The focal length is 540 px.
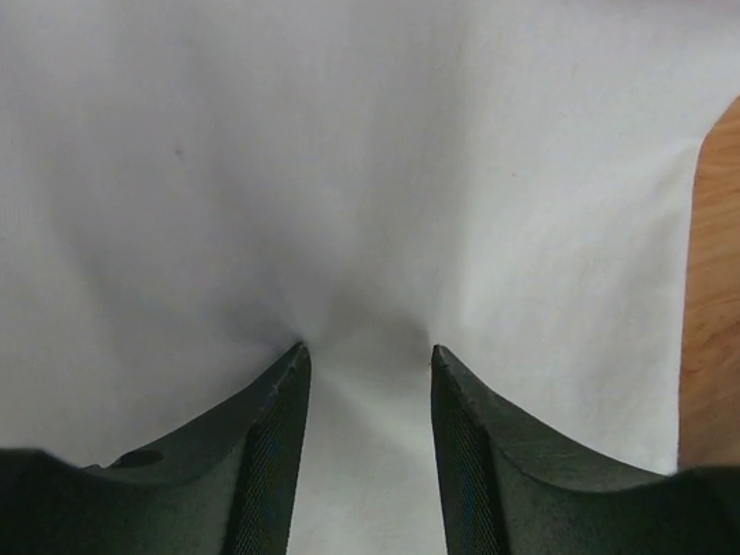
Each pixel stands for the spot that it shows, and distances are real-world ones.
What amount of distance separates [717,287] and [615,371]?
7.4 cm

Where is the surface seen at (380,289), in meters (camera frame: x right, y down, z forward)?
(0.003, 0.003, 0.153)

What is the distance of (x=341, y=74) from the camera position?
0.443 feet

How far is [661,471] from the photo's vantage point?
217mm

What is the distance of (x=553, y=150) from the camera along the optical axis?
0.16 metres

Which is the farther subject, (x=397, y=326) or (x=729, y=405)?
(x=729, y=405)

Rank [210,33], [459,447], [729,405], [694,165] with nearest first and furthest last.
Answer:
[459,447] < [210,33] < [694,165] < [729,405]

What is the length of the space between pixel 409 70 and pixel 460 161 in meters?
0.03

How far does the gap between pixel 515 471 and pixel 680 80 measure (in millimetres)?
155

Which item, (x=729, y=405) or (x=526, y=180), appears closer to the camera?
(x=526, y=180)

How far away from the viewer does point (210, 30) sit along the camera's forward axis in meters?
0.12

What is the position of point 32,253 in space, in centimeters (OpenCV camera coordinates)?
(-7.7, -0.5, 12.1)

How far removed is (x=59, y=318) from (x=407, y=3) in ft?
0.38

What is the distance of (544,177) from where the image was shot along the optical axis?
166mm

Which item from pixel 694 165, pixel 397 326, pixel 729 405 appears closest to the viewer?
pixel 397 326

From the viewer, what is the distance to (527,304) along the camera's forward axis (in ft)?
0.58

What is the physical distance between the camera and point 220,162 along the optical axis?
0.426 feet

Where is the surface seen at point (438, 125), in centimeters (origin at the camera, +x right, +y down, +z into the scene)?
(1.9, -4.2, 14.8)

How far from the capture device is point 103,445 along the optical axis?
140 millimetres

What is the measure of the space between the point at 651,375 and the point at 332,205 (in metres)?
0.14

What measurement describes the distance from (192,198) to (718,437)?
282mm

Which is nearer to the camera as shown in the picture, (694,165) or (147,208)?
(147,208)

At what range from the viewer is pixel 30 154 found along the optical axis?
0.378ft
